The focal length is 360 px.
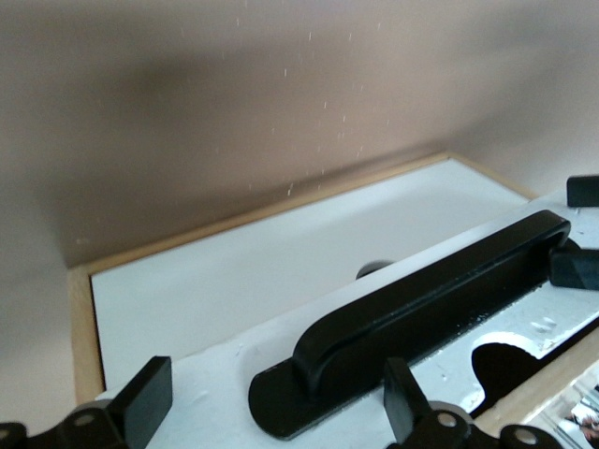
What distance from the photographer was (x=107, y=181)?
21.3 cm

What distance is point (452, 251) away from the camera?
0.644ft

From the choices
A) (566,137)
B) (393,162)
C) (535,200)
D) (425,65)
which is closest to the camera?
(535,200)

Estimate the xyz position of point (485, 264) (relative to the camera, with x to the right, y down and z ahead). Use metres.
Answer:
(0.085, 0.017, 0.167)

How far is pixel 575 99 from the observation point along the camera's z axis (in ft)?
1.469

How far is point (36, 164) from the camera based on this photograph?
0.189m

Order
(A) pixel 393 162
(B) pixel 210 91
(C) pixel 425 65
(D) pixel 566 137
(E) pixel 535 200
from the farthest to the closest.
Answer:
(D) pixel 566 137, (A) pixel 393 162, (C) pixel 425 65, (E) pixel 535 200, (B) pixel 210 91

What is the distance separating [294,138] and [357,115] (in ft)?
0.190

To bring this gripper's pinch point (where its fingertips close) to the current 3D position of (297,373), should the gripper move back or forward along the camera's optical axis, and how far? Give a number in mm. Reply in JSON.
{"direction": "back", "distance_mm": 19}

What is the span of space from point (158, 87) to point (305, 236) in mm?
145

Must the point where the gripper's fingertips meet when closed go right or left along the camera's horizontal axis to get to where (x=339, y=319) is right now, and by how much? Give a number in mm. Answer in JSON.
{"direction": "right", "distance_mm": 25}

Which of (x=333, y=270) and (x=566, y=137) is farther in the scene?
(x=566, y=137)

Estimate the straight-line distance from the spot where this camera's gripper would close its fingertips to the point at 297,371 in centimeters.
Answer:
2.2

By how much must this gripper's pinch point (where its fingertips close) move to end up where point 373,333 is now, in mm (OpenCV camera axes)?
(39, -21, -21)

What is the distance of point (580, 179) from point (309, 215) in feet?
0.610

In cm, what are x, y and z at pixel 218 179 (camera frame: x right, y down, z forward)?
(-5.8, -3.4, 25.2)

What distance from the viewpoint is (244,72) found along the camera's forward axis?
0.721 feet

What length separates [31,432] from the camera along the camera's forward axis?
28.6 centimetres

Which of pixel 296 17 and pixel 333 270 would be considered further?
pixel 333 270

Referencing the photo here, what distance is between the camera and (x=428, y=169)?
1.180 feet

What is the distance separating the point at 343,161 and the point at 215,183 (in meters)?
0.110

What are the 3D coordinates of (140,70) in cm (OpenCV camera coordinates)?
(-8.6, -8.4, 19.1)

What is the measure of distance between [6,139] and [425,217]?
0.283 meters

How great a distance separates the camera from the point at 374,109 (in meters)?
0.290

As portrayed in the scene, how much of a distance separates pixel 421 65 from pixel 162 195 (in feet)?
0.732

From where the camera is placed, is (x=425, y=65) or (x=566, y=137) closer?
(x=425, y=65)

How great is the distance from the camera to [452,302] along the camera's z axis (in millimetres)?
161
